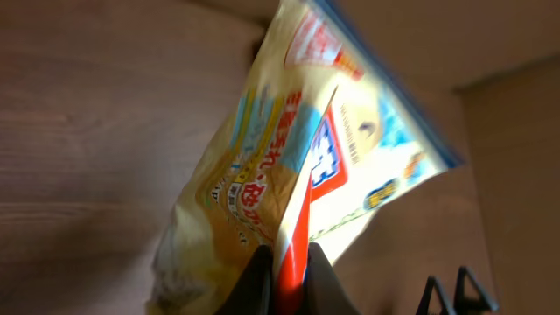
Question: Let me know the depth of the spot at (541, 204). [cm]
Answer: 83.2 cm

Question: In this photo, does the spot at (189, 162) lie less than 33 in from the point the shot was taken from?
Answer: yes

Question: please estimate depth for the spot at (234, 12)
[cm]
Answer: 57.3 cm

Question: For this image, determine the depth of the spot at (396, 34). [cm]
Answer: 67.2 cm

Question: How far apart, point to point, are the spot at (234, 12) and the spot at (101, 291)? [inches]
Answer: 21.1 in

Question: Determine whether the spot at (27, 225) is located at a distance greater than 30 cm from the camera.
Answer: yes

